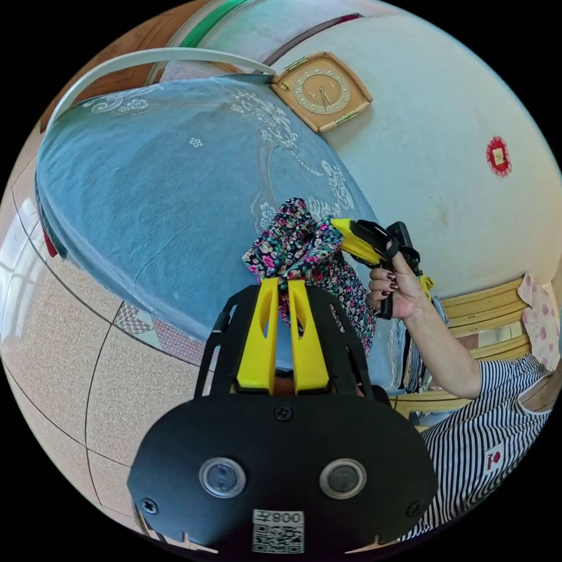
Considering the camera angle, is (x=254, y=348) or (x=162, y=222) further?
(x=162, y=222)

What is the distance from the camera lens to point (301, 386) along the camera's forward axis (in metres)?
0.059

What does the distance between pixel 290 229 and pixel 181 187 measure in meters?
0.159

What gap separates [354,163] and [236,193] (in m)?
0.871

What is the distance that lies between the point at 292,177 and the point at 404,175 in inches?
32.55

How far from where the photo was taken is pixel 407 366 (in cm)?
68.2

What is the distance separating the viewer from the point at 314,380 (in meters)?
0.061

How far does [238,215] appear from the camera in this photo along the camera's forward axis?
0.222 meters

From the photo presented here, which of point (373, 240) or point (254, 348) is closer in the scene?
point (254, 348)

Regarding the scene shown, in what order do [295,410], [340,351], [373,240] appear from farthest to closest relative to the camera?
1. [373,240]
2. [340,351]
3. [295,410]

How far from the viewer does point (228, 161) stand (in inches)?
8.91

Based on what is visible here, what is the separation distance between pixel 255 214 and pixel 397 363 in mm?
972

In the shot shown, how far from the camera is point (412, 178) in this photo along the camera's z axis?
671 millimetres

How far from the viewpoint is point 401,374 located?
686 mm

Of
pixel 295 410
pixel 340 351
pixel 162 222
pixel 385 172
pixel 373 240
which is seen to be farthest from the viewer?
pixel 385 172

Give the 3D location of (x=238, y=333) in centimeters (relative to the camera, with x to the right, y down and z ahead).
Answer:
(-2.1, 2.6, 8.0)

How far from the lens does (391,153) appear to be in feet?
2.046

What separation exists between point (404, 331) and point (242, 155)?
1.089m

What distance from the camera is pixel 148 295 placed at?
140 millimetres

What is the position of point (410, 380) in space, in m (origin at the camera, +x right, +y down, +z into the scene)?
(0.698, 0.529, 0.632)

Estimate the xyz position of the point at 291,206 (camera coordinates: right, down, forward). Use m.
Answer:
(0.016, -0.118, 0.251)

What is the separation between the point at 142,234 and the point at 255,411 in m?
0.181

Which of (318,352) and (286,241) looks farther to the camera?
(286,241)
